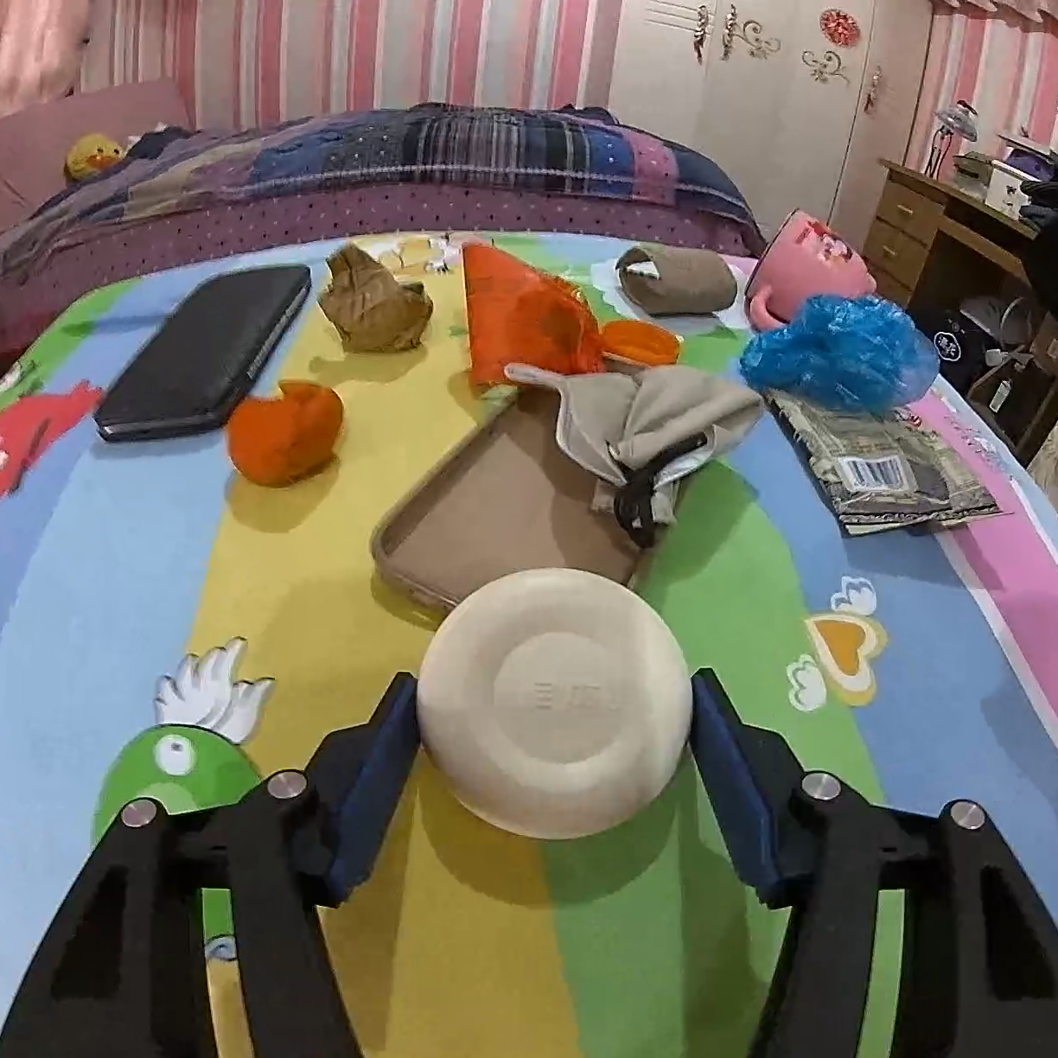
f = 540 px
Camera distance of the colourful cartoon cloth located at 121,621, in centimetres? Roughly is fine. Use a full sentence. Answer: The camera sees the colourful cartoon cloth located at 121,621 at a depth of 13 centimetres.
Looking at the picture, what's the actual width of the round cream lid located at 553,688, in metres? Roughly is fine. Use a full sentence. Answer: In reality, the round cream lid located at 553,688 is 0.06 metres wide.
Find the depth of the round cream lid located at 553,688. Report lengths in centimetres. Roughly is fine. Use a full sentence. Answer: The distance between the lens and the round cream lid located at 553,688 is 11 centimetres.
